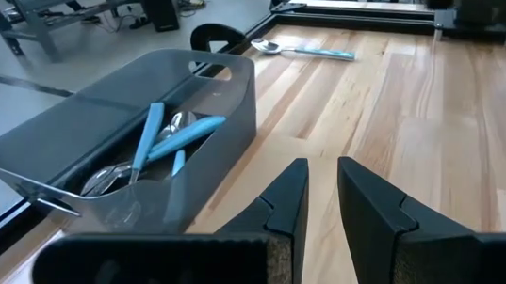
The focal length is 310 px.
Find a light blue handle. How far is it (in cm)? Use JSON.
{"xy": [204, 126], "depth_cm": 32.9}
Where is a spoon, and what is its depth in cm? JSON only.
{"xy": [263, 45], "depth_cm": 52.0}
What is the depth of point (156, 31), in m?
3.253
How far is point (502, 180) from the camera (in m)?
0.267
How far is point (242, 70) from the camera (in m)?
0.320
